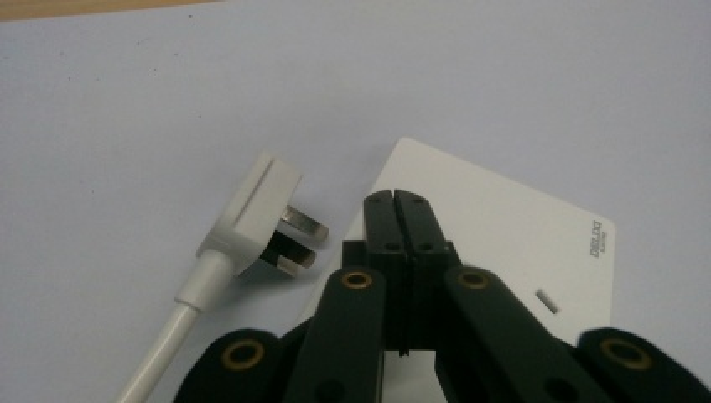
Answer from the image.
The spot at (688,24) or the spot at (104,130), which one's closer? the spot at (104,130)
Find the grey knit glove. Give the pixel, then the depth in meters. grey knit glove not visible
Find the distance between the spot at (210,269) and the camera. 0.11 meters
